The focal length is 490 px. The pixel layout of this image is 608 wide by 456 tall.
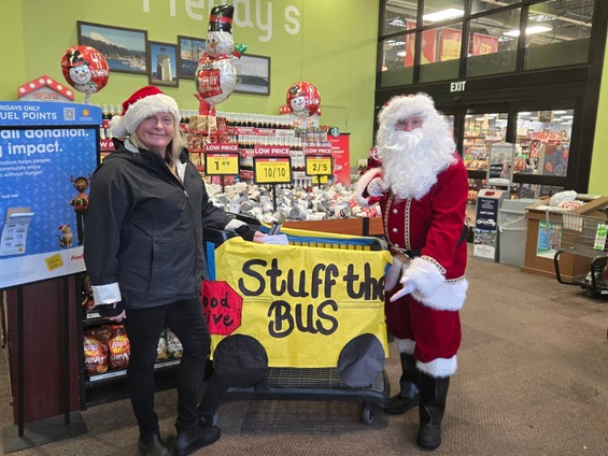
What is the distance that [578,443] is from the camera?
7.98ft

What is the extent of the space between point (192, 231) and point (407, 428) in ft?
5.02

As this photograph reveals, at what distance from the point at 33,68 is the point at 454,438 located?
748 centimetres

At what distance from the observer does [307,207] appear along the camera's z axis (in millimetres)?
3966

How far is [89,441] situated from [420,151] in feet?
6.95

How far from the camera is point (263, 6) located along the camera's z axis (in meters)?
8.97

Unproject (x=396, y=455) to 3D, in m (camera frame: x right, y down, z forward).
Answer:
(0.44, 1.09, 2.30)

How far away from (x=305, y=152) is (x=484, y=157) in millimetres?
4634

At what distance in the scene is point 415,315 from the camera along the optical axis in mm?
2302

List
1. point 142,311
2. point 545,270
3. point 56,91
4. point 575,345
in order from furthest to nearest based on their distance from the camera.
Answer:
point 56,91, point 545,270, point 575,345, point 142,311

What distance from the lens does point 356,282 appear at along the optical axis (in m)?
2.25

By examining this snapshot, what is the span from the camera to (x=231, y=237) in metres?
2.44

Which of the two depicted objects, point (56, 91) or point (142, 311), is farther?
point (56, 91)

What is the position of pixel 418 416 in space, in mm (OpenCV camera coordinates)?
(633, 1047, 2668)

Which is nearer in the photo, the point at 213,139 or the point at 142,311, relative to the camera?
the point at 142,311

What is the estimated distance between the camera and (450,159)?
2.21m

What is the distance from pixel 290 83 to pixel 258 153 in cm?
598

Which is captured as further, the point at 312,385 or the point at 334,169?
the point at 334,169

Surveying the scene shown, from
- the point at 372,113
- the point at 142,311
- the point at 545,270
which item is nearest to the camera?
the point at 142,311

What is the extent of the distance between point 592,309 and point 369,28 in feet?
24.9

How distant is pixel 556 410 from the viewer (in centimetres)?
276

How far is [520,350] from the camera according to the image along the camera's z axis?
361cm

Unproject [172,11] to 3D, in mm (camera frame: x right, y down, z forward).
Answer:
(-2160, -3580, 8129)
